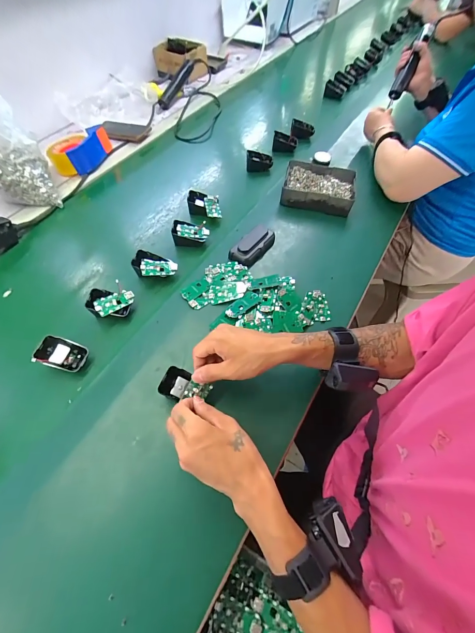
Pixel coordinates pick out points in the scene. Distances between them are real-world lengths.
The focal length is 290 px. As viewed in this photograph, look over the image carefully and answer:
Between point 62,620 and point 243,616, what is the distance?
22.1cm

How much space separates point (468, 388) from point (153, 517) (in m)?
0.37

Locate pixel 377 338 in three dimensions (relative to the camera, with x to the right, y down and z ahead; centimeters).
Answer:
(19.5, 3.1, 40.7)

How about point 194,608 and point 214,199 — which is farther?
point 214,199

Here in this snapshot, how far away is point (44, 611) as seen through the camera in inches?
12.60

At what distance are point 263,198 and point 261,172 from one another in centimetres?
9.1

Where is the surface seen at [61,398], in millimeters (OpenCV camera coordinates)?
(-265, 124, 441)

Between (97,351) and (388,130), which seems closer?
(97,351)

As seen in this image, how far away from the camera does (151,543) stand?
352 millimetres

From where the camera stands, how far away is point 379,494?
36.2 cm

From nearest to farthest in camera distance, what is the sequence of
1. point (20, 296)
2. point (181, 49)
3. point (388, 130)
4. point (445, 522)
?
point (445, 522)
point (20, 296)
point (388, 130)
point (181, 49)

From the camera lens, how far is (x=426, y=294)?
2.870 ft

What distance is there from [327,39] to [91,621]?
210.9cm

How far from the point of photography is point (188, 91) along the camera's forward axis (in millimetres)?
1009

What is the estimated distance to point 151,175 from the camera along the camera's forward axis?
2.769ft

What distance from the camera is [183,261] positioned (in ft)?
1.95

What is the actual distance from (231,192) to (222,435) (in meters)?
0.57

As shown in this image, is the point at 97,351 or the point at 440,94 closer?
the point at 97,351

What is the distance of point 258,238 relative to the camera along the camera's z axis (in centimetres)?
59.1

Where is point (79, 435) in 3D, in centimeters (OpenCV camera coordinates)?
(-21.8, 16.4, 40.5)

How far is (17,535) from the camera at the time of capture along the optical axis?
1.151ft

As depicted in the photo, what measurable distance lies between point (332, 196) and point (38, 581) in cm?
77.5

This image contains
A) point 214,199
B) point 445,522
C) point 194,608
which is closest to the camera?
point 445,522
